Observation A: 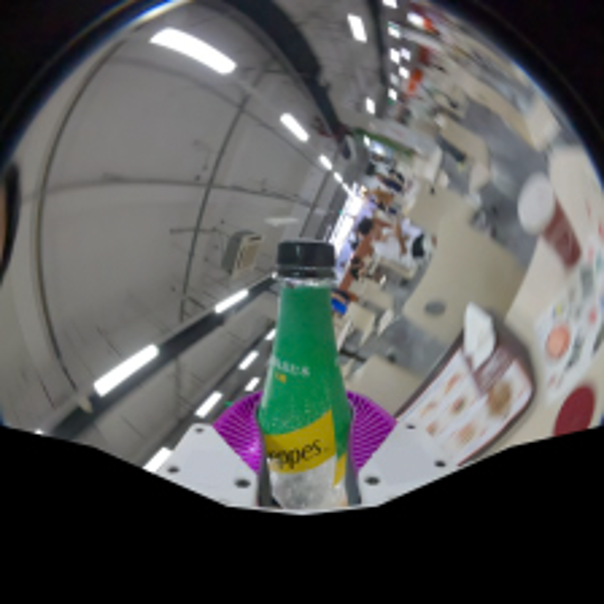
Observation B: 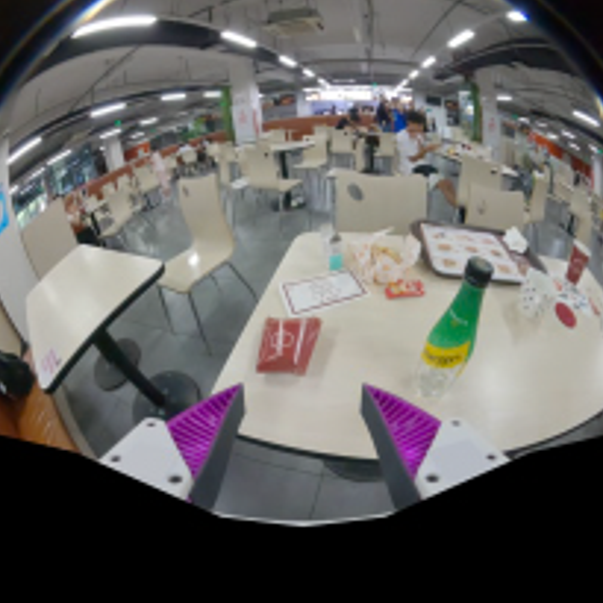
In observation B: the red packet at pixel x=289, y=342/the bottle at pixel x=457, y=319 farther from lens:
the red packet
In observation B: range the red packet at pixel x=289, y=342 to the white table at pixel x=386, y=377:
0.15 meters
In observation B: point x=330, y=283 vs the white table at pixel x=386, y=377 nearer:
the white table at pixel x=386, y=377
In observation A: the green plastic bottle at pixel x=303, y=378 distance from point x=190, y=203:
3.82 meters
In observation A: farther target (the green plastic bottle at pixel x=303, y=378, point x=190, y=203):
point x=190, y=203
